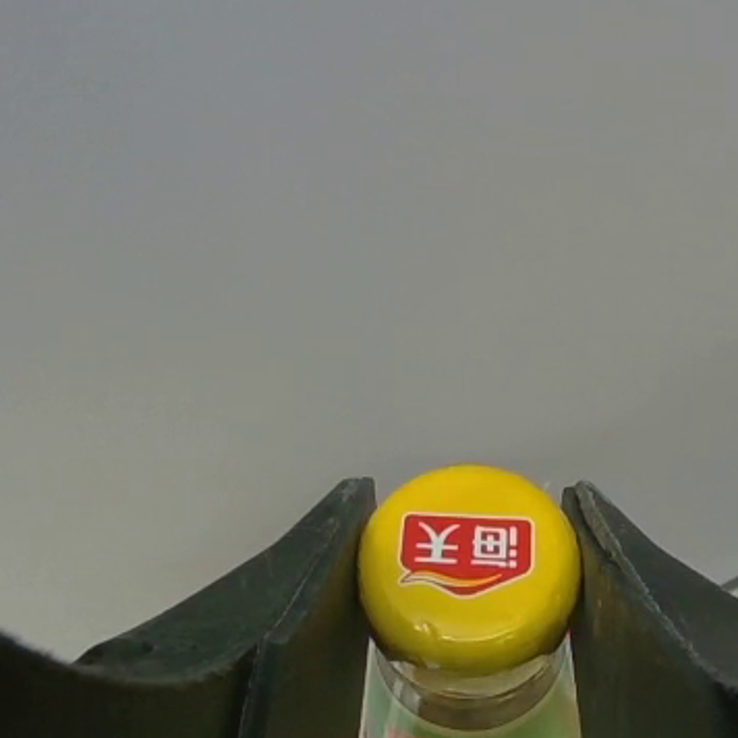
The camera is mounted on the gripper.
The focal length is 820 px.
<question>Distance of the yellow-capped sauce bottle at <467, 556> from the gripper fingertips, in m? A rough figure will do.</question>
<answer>The fingertips are 0.03 metres from the yellow-capped sauce bottle at <467, 556>.</answer>
